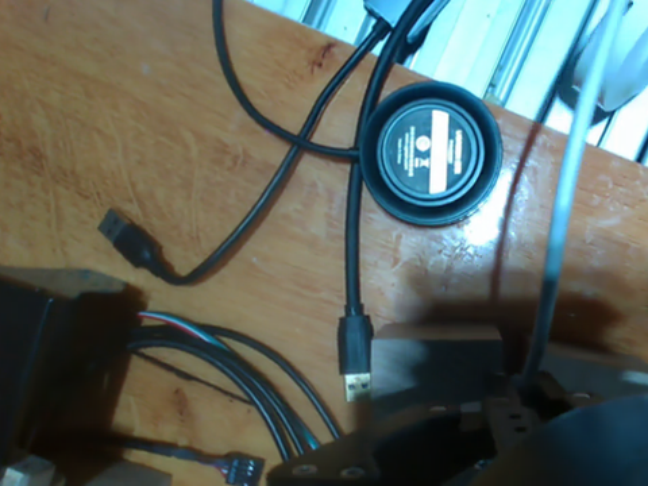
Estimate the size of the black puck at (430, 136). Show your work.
Actual span ≈ 5.8 cm
Edge pixels: (430, 83), (430, 224)
Span in pixels = 224 - 83 = 141 px
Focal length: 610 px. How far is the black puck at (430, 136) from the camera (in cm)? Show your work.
Distance = focal length × actual span / span in pixels = 610 × 5.8 / 141 = 25.1 cm
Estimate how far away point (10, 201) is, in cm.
28.6
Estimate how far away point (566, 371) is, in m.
0.218
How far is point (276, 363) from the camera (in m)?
0.276
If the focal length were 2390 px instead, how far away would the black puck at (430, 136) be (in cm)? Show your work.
Distance = focal length × actual span / span in pixels = 2390 × 5.8 / 141 = 98.3 cm
